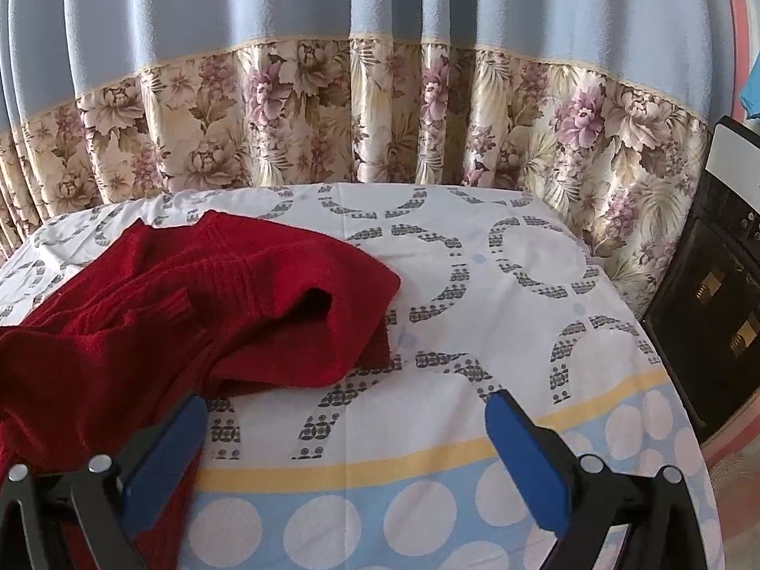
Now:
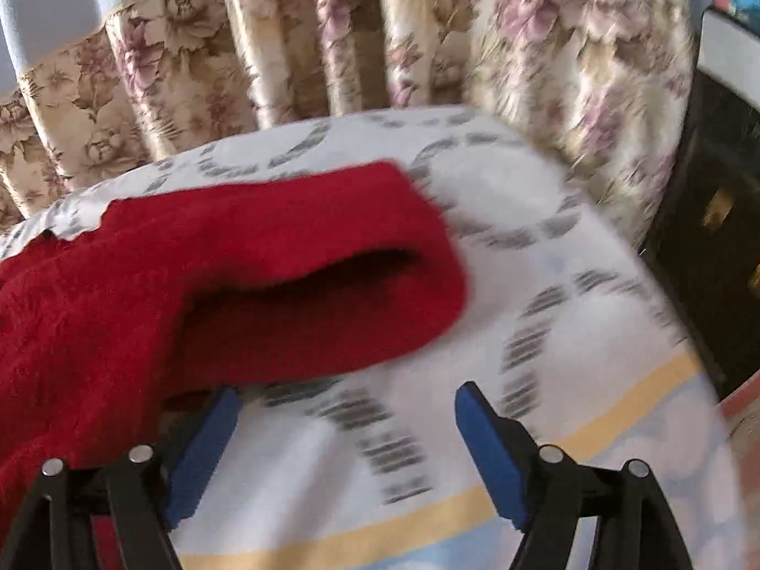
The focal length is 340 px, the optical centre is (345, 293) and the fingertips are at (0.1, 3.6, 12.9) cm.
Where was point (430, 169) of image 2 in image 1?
[501, 240]
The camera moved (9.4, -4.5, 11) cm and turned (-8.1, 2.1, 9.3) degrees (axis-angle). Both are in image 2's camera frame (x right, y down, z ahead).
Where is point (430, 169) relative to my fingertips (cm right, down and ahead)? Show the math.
Match in image 1: (501, 240)
Lens distortion: too large to triangulate
Depth ≈ 27.7 cm
Right of the camera ≈ 7.5 cm
Down from the camera ≈ -10.8 cm
Offset = (right, down, depth) − fingertips = (7.5, -10.8, 27.7) − (0.1, 3.6, 12.9) = (7.4, -14.4, 14.8) cm
Between the fingers? no
